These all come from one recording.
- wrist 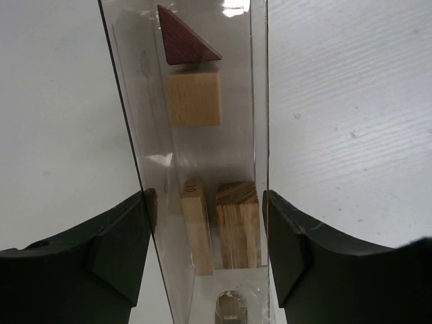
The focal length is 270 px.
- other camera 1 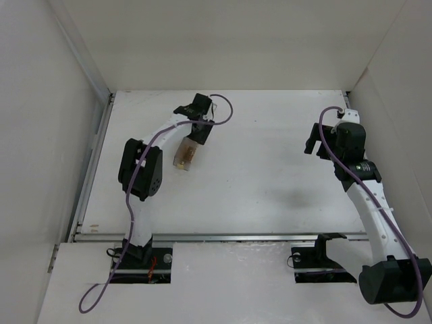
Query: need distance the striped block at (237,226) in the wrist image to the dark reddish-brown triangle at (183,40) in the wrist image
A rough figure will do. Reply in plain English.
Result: As the crow flies, the striped block at (237,226) in the wrist image to the dark reddish-brown triangle at (183,40) in the wrist image is 11 cm.
